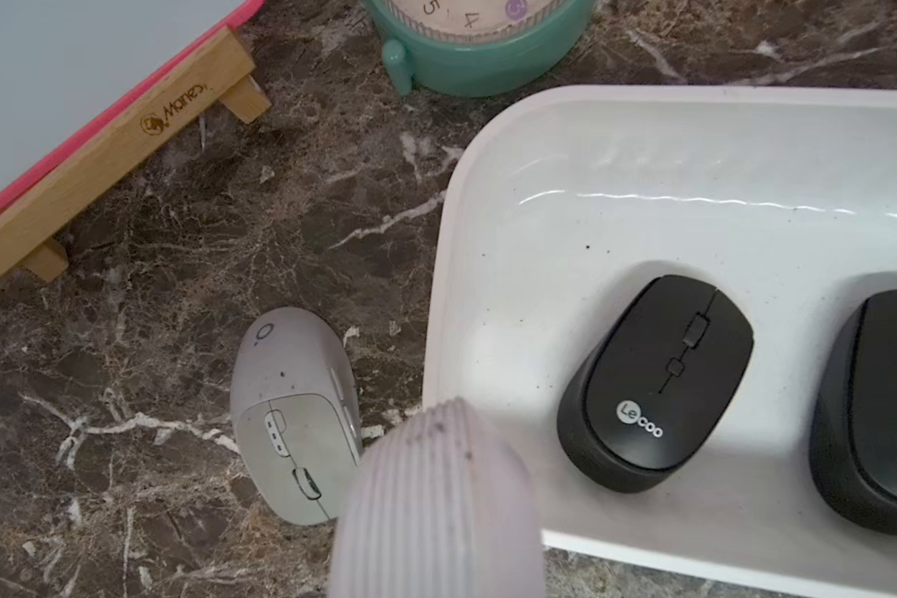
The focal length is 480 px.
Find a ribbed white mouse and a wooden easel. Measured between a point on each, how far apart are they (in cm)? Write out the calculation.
Ribbed white mouse: at (294, 397), depth ≈ 22.9 cm
Wooden easel: at (11, 241), depth ≈ 24.4 cm
Difference across the image ≈ 16.4 cm
Depth difference = 24.4 - 22.9 = 1.5 cm
Straight-line distance = √(difference across the image² + depth difference²) = √(16.4² + 1.5²) = 16.5 cm
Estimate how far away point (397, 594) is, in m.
0.066
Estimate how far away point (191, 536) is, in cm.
27.8
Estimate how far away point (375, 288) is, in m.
0.264
